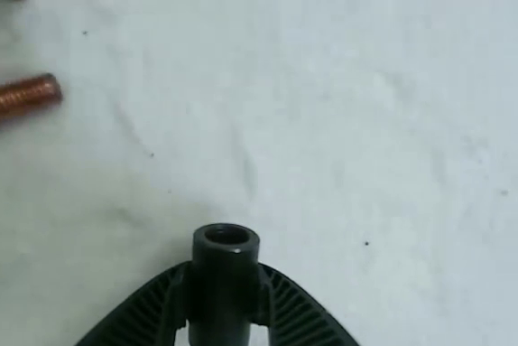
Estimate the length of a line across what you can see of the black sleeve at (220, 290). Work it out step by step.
Physical size: about 2.3 cm
Opposite edges: (187, 289), (260, 293)
Size in the image = sqrt((260 - 187)^2 + (293 - 289)^2) = 73 px
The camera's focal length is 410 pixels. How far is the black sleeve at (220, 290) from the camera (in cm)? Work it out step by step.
Distance = focal length * physical size / size in the image = 410 * 2.3 / 73 = 12.9 cm
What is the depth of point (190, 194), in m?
0.134
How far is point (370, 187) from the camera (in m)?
0.142
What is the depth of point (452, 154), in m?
0.144
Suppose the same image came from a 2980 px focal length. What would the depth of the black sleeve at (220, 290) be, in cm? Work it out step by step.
Distance = focal length * physical size / size in the image = 2980 * 2.3 / 73 = 93.9 cm
